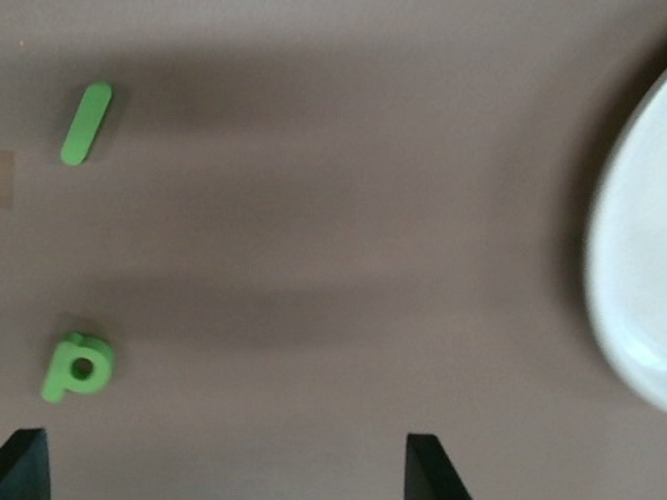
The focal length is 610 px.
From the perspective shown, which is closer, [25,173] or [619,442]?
[25,173]

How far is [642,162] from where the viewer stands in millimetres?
248

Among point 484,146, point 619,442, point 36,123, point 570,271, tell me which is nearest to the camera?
point 36,123

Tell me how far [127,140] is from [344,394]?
0.147 meters

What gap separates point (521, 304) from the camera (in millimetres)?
275

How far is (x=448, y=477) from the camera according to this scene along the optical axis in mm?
130

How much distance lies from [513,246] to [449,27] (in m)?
0.095

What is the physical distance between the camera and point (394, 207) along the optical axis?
24.8cm

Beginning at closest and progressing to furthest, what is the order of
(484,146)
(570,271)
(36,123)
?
1. (36,123)
2. (484,146)
3. (570,271)

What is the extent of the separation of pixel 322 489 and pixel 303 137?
0.175m

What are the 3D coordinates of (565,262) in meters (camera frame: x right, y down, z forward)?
(0.098, 0.005, 0.269)

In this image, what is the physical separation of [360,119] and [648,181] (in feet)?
0.391

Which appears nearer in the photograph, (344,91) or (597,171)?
(344,91)

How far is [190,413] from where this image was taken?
27.3 centimetres

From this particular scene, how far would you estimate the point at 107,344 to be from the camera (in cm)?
25.4

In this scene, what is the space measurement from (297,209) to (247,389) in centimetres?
8.8

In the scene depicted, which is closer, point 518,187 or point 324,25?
point 324,25

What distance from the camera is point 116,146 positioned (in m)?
0.221

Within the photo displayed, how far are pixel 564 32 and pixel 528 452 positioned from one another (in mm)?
196

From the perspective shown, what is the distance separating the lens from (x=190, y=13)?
20.7cm

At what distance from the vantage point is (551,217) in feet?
0.851

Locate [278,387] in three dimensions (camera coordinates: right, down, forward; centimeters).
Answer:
(-2.5, 6.2, 27.5)

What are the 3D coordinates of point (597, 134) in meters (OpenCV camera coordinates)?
(0.103, -0.046, 0.248)
